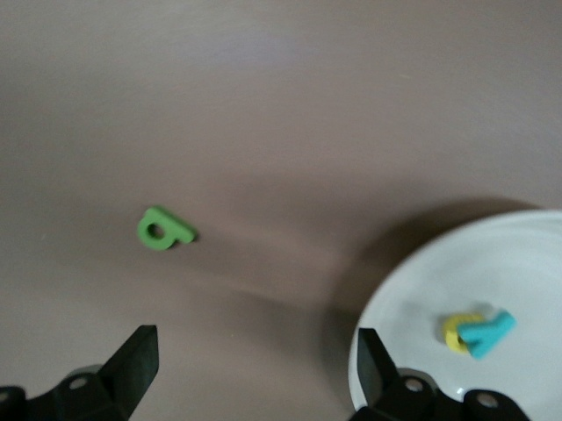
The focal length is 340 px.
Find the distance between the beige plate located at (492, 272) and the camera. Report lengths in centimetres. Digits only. 20.9
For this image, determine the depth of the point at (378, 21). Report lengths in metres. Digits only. 0.179
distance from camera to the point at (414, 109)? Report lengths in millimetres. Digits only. 190
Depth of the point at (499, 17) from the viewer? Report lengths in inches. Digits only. 6.9
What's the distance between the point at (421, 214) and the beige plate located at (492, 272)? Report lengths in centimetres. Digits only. 5.9
